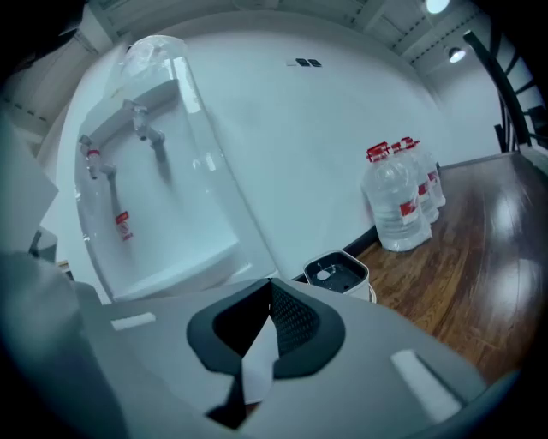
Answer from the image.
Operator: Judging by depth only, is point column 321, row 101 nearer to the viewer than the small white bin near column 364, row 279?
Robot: no
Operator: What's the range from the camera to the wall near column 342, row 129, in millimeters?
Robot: 633 mm.
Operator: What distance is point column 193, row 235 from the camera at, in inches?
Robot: I'd say 6.4 in.
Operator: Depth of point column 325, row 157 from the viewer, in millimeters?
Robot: Its depth is about 603 mm.
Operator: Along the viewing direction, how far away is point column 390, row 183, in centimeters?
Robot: That's 44.8 cm.
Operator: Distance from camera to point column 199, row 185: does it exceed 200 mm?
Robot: no
